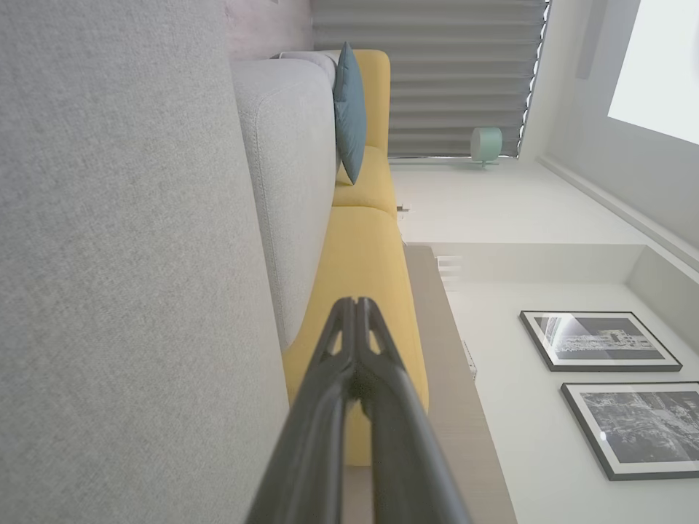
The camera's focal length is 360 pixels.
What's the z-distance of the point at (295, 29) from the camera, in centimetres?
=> 250.8 centimetres
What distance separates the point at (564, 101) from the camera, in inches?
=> 134.7 inches
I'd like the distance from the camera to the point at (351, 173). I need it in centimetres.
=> 187.7 centimetres
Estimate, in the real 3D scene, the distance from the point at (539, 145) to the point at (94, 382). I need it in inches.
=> 170.5 inches
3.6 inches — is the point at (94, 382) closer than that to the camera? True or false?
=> false
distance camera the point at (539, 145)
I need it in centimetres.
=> 372.2 centimetres
